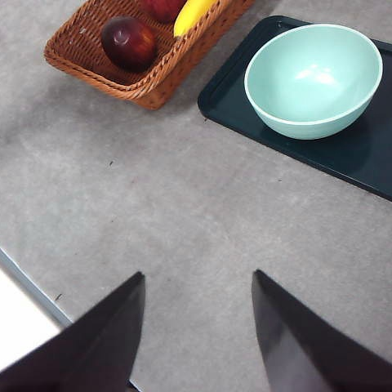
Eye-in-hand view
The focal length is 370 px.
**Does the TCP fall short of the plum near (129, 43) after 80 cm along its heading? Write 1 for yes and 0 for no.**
0

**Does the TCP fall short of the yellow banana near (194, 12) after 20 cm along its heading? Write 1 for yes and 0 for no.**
1

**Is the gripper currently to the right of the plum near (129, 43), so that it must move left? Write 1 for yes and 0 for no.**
1

